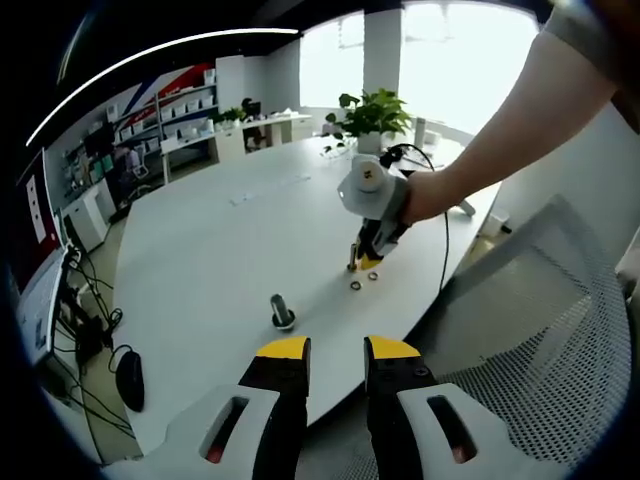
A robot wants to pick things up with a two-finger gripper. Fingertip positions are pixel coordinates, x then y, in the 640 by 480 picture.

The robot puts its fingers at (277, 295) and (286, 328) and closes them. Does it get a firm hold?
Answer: Yes

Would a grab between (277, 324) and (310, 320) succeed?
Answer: No

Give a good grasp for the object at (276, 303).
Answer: [[278, 330], [283, 294]]

